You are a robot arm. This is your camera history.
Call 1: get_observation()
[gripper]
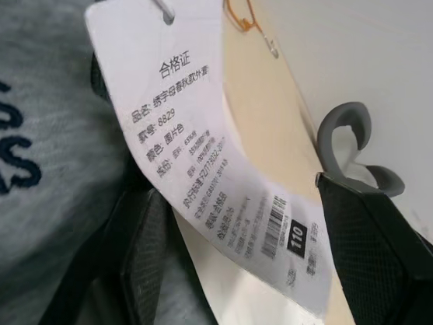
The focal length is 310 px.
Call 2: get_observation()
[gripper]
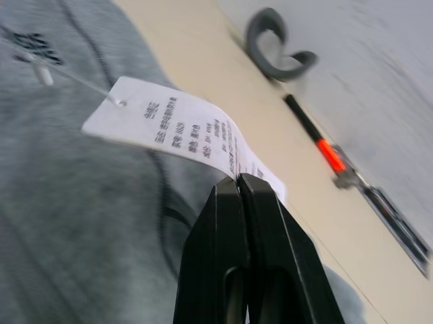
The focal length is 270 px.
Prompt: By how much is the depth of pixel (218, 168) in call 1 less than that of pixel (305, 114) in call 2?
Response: 425 mm

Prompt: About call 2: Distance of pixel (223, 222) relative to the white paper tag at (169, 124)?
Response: 51 mm

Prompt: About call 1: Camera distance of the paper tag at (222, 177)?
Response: 117 mm

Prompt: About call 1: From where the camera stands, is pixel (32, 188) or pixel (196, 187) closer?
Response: pixel (32, 188)

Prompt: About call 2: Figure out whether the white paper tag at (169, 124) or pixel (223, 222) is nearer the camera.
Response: pixel (223, 222)

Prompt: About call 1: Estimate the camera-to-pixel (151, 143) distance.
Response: 82 mm

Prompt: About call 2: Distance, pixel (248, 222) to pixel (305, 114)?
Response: 518 mm

